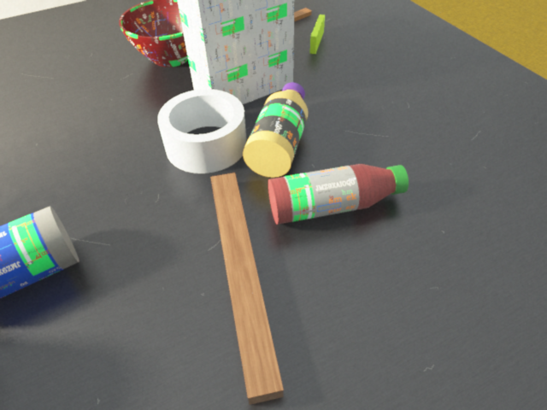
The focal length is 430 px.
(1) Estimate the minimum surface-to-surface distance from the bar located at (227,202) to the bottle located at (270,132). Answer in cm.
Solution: 1.9
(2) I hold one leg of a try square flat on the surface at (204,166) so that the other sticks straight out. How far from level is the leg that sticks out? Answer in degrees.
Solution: 0
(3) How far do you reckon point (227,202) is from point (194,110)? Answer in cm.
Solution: 15.4
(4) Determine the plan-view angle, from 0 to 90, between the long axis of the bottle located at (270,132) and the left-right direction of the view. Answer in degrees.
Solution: 75
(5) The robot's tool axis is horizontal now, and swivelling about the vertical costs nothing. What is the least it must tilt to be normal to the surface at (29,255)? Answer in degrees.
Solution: 35
